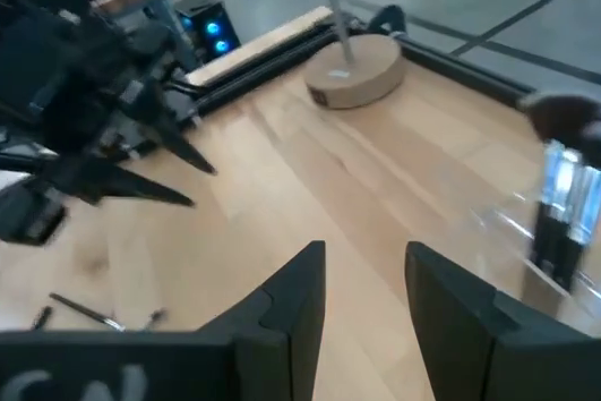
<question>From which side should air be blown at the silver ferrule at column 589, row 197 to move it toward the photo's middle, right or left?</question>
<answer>right</answer>
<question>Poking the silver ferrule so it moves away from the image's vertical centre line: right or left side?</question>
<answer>left</answer>
